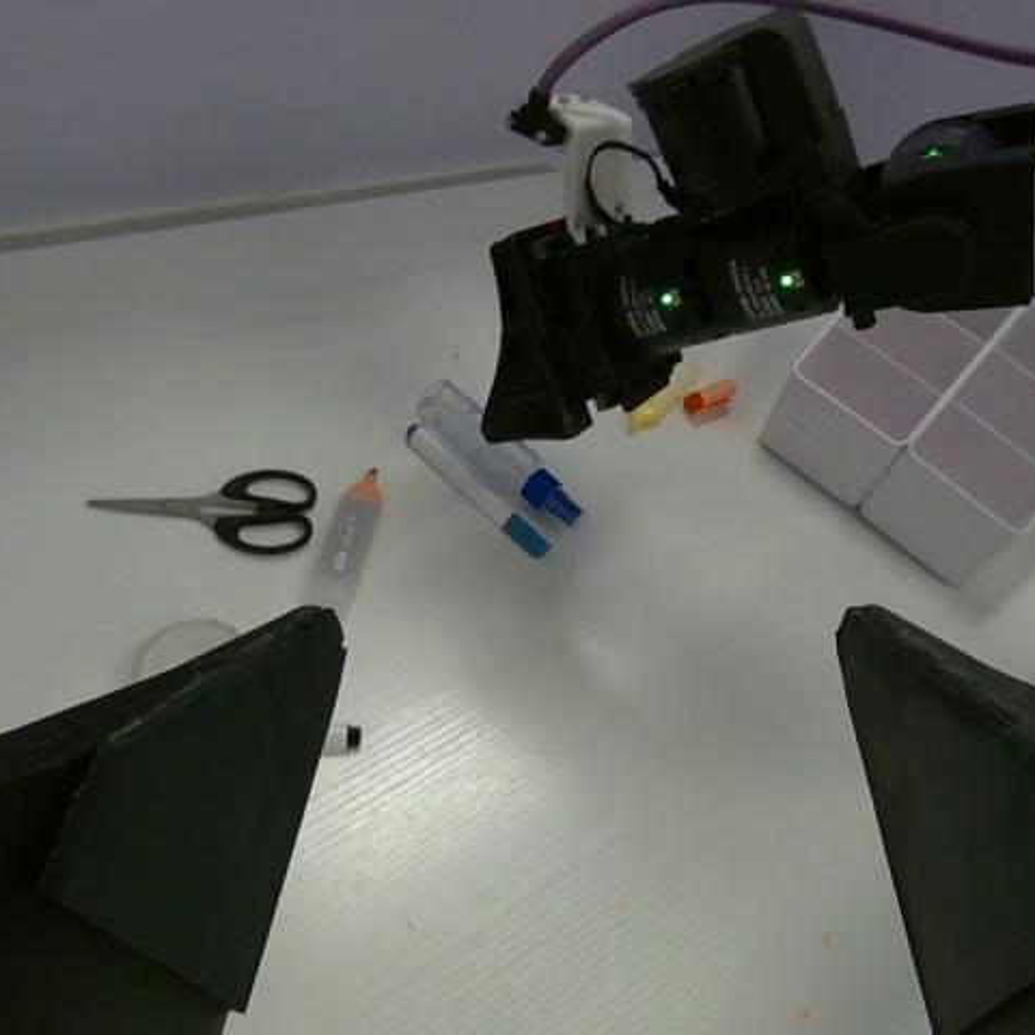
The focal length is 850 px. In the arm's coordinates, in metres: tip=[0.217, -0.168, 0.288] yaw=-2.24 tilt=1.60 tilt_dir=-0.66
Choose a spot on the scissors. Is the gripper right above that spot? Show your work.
Scissors: pixel (229, 512)
Where the gripper would land: (436, 983)
Offset right in the picture ≈ -0.145 m
Offset up in the picture ≈ 0.226 m
Picture right, in the arm's axes = (cos(yaw), sin(yaw)) = (cos(-2.24), sin(-2.24)) = (-0.620, -0.784)
Picture up, in the arm's axes = (-sin(yaw), cos(yaw)) = (0.784, -0.620)
Move = offset right × picture right + offset up × picture up = -0.145 × (-0.620, -0.784) + 0.226 × (0.784, -0.620) = (0.267, -0.026) m
New position = tip + move = (0.217, -0.168) + (0.267, -0.026) = (0.484, -0.194) m
Distance to move = √(0.267² + (-0.026)²) = 0.268 m
Lined up (within 0.02 m)? 0.268 ≥ 0.02, so no
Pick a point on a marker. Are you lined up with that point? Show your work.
Marker: pixel (425, 443)
Where the gripper would land: (436, 983)
Offset right in the picture ≈ -0.048 m
Offset up in the picture ≈ 0.302 m
Picture right, in the arm's axes = (cos(yaw), sin(yaw)) = (cos(-2.24), sin(-2.24)) = (-0.620, -0.784)
Picture up, in the arm's axes = (-sin(yaw), cos(yaw)) = (0.784, -0.620)
Move = offset right × picture right + offset up × picture up = -0.048 × (-0.620, -0.784) + 0.302 × (0.784, -0.620) = (0.267, -0.150) m
New position = tip + move = (0.217, -0.168) + (0.267, -0.150) = (0.484, -0.318) m
Distance to move = √(0.267² + (-0.150)²) = 0.306 m
Lined up (within 0.02 m)? 0.306 ≥ 0.02, so no
